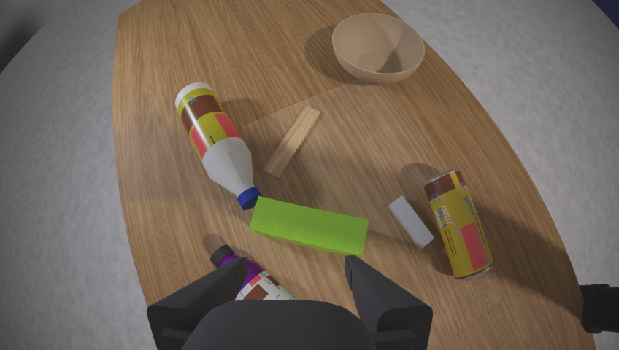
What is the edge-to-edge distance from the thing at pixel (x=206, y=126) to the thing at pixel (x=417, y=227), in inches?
6

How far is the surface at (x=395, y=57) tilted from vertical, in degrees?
53

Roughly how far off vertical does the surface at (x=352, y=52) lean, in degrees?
51

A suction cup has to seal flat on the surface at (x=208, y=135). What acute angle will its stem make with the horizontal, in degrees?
85

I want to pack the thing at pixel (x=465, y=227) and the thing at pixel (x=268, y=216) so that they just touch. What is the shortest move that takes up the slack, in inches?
3

